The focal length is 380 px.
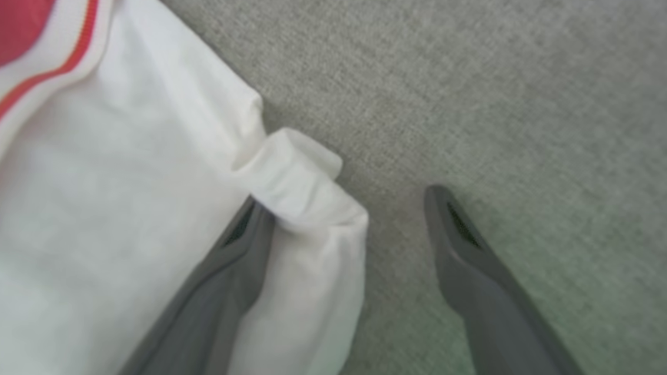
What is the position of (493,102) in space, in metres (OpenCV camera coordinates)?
(0.041, -0.022, 0.094)

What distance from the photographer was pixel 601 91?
9.0 centimetres

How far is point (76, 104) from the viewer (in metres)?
0.102

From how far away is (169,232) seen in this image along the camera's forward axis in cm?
10.0

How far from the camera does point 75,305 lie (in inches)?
3.98

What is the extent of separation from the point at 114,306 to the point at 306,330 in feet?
0.172

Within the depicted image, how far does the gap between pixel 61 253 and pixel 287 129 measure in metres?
0.071

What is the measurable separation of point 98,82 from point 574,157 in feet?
0.412

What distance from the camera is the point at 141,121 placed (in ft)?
0.333

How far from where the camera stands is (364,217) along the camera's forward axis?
0.093 meters

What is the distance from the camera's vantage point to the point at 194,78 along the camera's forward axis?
0.320ft

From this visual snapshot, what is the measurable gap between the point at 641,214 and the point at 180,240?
11.7 cm

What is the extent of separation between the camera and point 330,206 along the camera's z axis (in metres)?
0.090

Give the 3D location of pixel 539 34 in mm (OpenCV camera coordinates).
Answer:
(52, -39, 92)

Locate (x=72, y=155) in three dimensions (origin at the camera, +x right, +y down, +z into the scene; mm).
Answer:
(-71, -9, 103)

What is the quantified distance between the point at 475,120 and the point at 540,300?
48mm

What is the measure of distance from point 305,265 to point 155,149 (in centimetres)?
5.1

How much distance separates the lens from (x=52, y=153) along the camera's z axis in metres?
0.103
